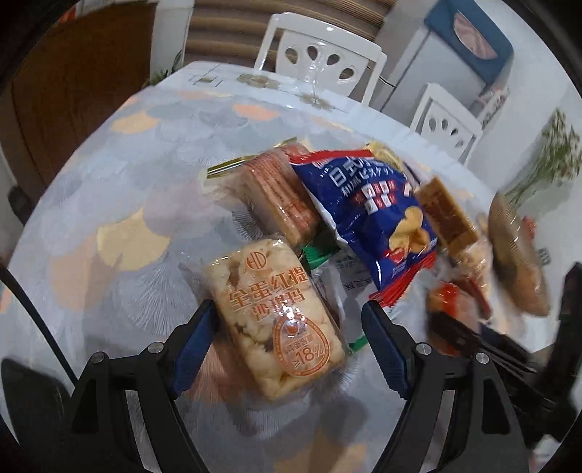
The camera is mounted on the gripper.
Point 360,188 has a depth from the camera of 12.4 centimeters.
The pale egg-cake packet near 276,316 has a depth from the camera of 9.3 centimeters.
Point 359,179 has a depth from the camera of 12.5 centimeters.
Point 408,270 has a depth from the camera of 12.4 centimeters.
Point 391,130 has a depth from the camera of 40.5 centimeters.
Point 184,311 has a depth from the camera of 11.2 centimeters.
